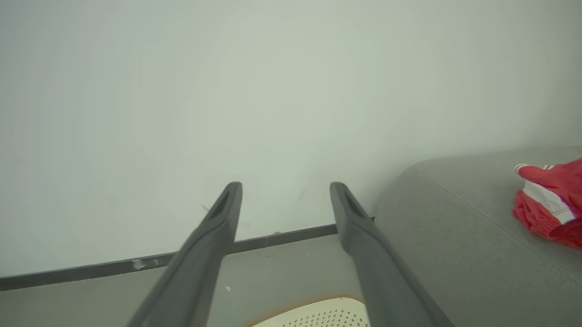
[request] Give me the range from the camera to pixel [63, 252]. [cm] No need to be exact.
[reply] In this image, the depth of pixel [63, 252] is roughly 51 centimeters.
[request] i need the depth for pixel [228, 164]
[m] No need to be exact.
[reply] Relative to the camera, pixel [228, 164] sits at a depth of 0.52 meters.
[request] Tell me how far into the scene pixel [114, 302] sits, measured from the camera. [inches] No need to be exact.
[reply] Pixel [114, 302] is at a depth of 20 inches.
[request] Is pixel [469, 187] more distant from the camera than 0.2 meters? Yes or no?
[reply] Yes.
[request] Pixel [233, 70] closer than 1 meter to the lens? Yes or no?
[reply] Yes.
